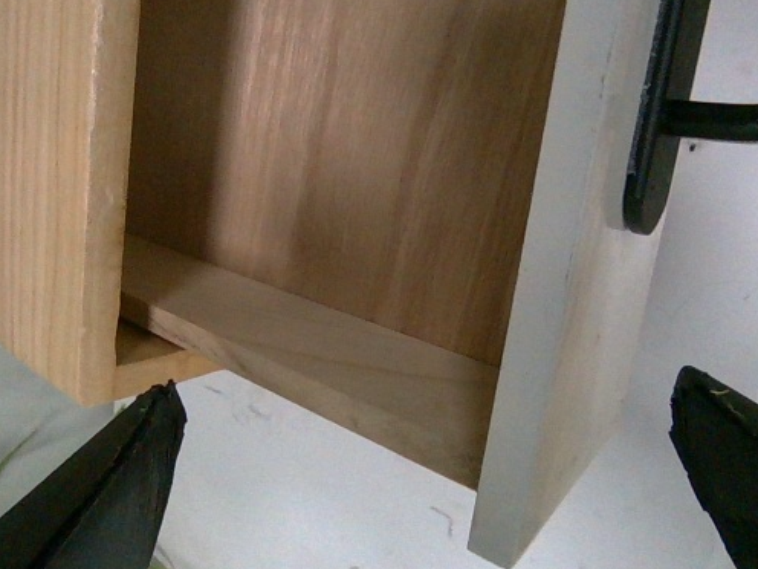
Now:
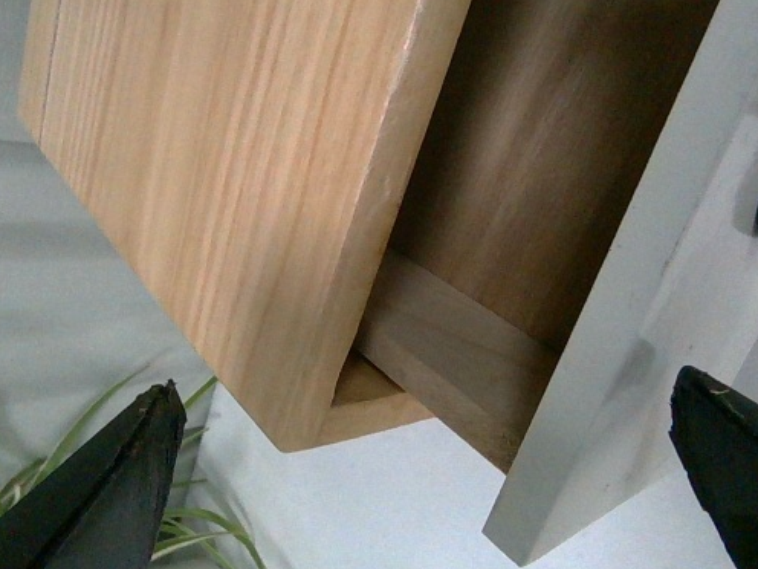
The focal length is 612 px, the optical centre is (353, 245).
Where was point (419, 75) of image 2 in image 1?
[108, 116]
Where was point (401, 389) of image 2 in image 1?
[180, 348]
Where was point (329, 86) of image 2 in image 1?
[57, 134]
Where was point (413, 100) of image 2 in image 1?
[109, 133]
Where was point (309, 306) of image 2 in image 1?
[76, 292]
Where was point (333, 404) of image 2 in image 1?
[120, 363]
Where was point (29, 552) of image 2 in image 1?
on the gripper
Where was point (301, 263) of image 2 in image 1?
[66, 263]
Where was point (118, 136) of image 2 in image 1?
out of view
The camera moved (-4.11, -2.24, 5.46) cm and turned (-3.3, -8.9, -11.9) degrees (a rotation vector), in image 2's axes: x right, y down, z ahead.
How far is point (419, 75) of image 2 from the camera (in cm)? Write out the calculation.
Match in image 1: (108, 116)
Lens distortion: small
With the camera's turn undone = (108, 116) rotated by (3.3, 8.9, 11.9) degrees = (243, 48)
Disparity in x = 243 - 419 = -176 px
Pixels from centre = 243 - 353 = -110 px
Depth = (focal length × move right - pixels from centre × move ahead) / disparity = (612 × (-4.11) - (-110) × 5.46) / (-176) = (-2515.32 - (-600.6)) / (-176) = -1914.72 / (-176) = 10.9 cm
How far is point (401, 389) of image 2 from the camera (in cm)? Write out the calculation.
Match in image 1: (180, 348)
Lens distortion: small
With the camera's turn undone = (180, 348) rotated by (3.3, 8.9, 11.9) degrees = (266, 283)
Disparity in x = 266 - 401 = -135 px
Pixels from centre = 266 - 353 = -87 px
Depth = (focal length × move right - pixels from centre × move ahead) / disparity = (612 × (-4.11) - (-87) × 5.46) / (-135) = (-2515.32 - (-475.02)) / (-135) = -2040.3 / (-135) = 15.1 cm
